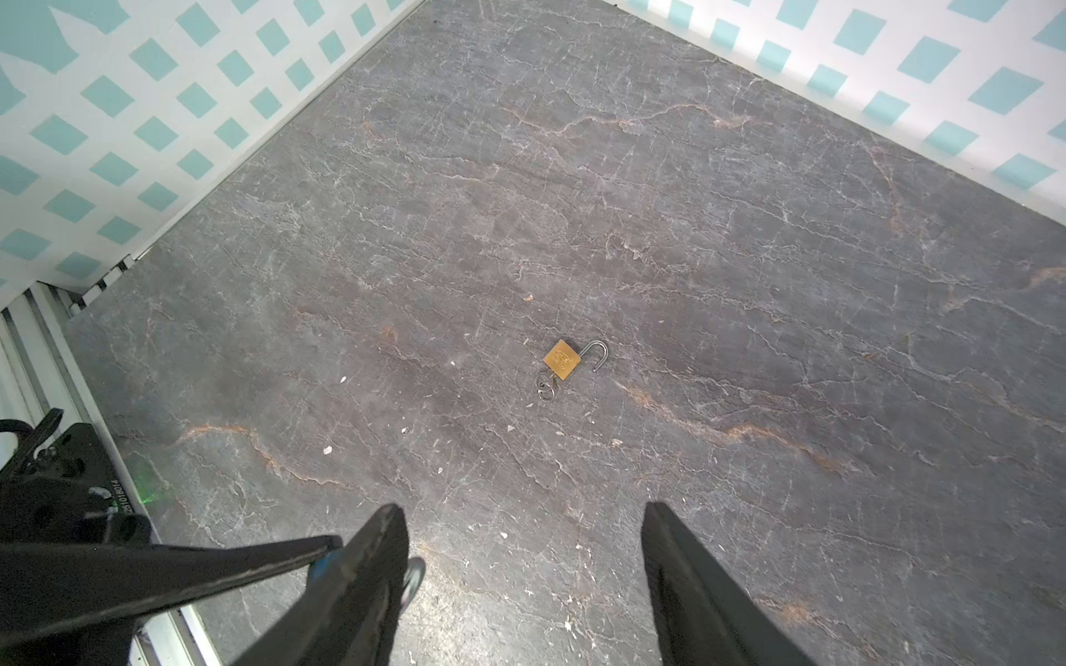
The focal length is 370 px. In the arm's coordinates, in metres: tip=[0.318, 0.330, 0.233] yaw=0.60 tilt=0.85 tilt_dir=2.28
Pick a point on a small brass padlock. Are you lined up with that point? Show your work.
Small brass padlock: at (562, 359)
Where the gripper would land, going straight down: (555, 494)
Error right in the image ≈ 0.011 m
Error up in the image ≈ 0.100 m
Image right, in the arm's axes = (cos(yaw), sin(yaw)) = (cos(0.60), sin(0.60)) = (0.825, 0.565)
Image up, in the arm's axes = (-sin(yaw), cos(yaw)) = (-0.565, 0.825)
Move = error right × image right + error up × image up = 0.011 × (0.825, 0.565) + 0.100 × (-0.565, 0.825) = (-0.047, 0.089) m
New position = tip + move = (0.318, 0.330) + (-0.047, 0.089) = (0.271, 0.419) m
Distance to move = √((-0.047)² + 0.089²) = 0.101 m
Lined up (within 0.02 m)? 0.101 ≥ 0.02, so no
